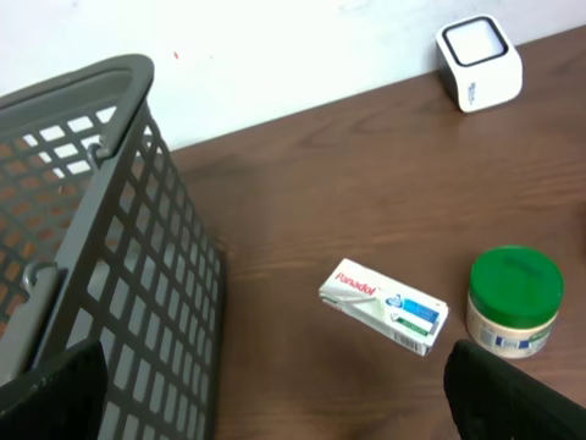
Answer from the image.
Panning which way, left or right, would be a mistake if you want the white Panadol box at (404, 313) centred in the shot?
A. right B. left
B
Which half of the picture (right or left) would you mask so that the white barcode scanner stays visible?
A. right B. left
B
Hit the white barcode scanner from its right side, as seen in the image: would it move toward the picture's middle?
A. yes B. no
A
